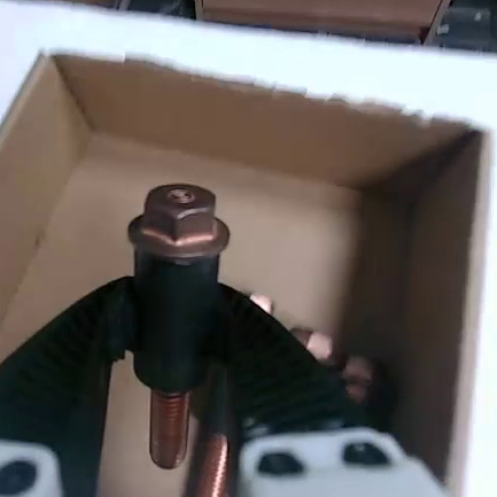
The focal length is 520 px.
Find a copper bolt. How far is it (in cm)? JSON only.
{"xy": [169, 408], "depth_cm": 14.2}
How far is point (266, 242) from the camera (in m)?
0.212
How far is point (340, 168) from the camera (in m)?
0.212
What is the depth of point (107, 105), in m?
0.223
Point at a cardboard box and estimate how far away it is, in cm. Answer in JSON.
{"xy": [352, 204], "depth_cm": 21.7}
